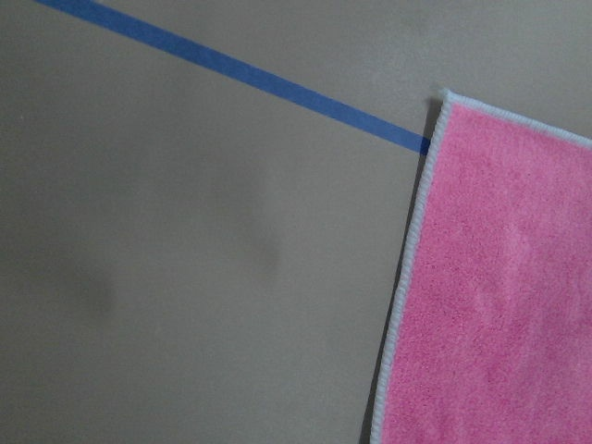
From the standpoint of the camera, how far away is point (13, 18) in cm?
19.3

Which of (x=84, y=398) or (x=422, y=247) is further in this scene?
(x=422, y=247)

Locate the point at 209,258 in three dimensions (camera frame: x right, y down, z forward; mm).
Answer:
(-45, 18, 222)

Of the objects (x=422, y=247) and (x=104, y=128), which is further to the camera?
(x=422, y=247)

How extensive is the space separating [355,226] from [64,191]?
0.494 feet

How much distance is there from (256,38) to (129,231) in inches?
4.70

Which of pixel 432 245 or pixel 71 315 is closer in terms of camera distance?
pixel 71 315

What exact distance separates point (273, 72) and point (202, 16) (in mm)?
45

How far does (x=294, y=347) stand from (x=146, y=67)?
164 mm

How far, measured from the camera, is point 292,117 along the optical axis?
233 millimetres

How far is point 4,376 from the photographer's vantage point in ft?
0.64

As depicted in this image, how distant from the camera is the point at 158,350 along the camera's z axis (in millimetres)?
215

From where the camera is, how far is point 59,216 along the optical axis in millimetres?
201

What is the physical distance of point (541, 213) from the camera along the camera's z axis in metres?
0.28

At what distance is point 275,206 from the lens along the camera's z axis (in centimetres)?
23.2

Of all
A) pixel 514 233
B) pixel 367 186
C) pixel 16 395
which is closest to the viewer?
pixel 16 395

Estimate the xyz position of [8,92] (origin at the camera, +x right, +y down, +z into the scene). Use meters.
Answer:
(-0.130, -0.059, 0.194)

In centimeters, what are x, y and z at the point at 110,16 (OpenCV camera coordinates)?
(-8.9, -10.0, 20.5)

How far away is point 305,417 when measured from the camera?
0.786 ft

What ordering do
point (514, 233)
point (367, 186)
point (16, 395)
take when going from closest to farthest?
1. point (16, 395)
2. point (367, 186)
3. point (514, 233)

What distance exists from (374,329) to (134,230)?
0.471ft

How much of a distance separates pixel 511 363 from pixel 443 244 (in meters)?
0.09

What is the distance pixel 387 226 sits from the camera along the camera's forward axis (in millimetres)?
252
